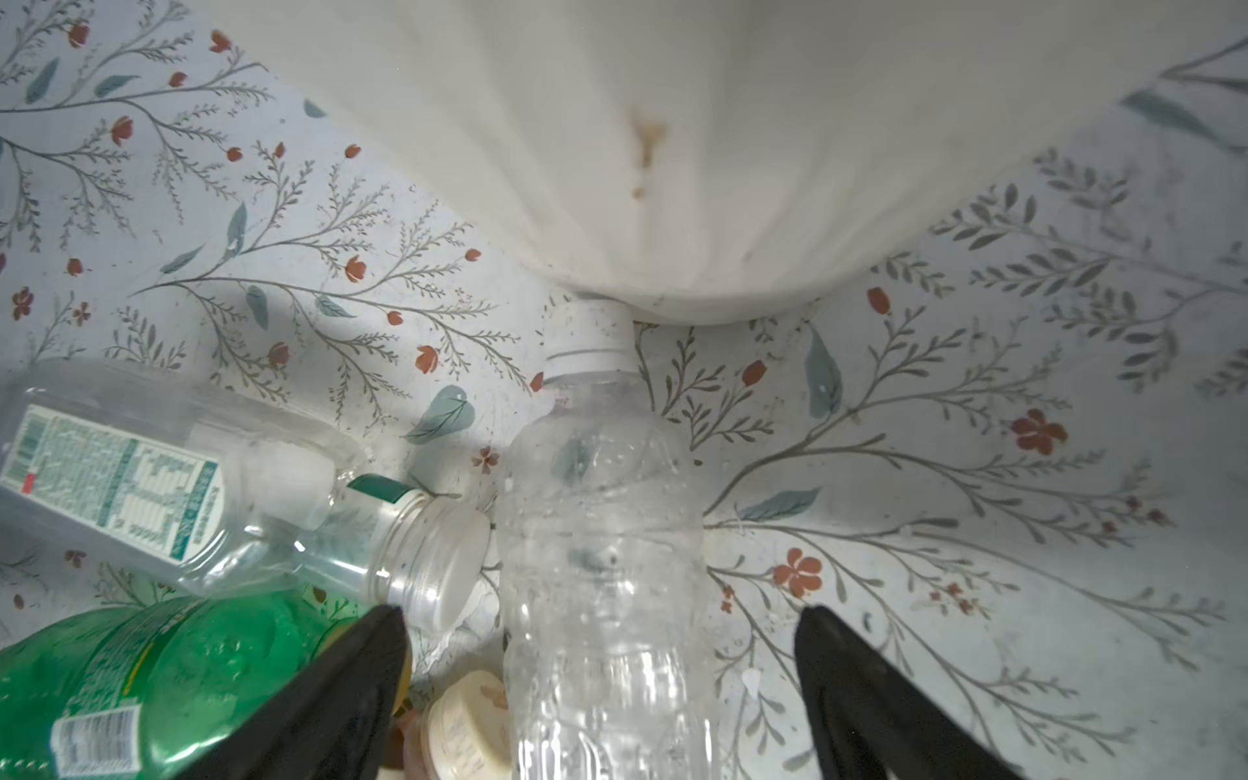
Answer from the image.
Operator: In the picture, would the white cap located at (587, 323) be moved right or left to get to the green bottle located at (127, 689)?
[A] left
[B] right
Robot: [A]
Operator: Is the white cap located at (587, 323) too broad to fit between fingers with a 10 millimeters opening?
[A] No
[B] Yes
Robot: [B]
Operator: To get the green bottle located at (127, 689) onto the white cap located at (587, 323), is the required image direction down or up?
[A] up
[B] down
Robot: [A]
